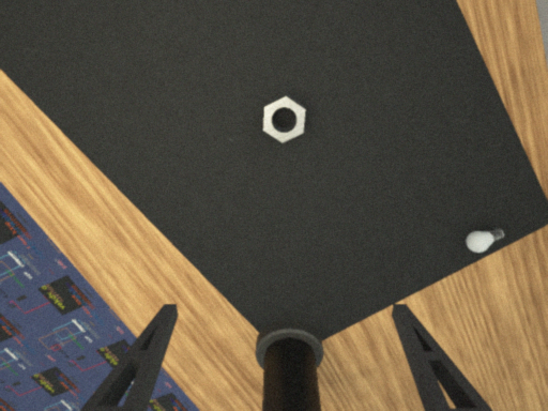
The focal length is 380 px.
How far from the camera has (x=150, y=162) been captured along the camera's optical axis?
40.5 cm

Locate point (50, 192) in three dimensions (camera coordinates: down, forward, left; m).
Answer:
(-0.015, 0.422, 0.246)

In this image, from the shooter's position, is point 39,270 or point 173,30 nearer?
point 173,30

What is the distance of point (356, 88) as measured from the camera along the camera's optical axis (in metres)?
0.371

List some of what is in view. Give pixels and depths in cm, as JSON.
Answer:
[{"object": "bulb", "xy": [483, 239], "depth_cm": 42.1}, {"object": "nut", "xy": [292, 127], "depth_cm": 37.3}]

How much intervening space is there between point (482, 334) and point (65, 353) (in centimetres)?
177.8

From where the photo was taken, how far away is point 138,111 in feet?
1.252

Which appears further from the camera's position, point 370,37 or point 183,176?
point 183,176

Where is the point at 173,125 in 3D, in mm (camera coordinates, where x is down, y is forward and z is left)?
(-81, 388, 101)

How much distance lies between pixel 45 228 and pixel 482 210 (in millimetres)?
498

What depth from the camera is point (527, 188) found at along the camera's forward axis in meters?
0.416

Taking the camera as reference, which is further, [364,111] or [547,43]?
[547,43]

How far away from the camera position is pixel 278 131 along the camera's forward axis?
1.219ft

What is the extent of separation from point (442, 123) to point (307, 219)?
17.2 cm

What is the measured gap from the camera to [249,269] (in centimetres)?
46.4

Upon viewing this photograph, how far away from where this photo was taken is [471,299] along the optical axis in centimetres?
48.5

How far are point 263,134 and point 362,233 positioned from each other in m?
0.162

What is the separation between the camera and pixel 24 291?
1.564m
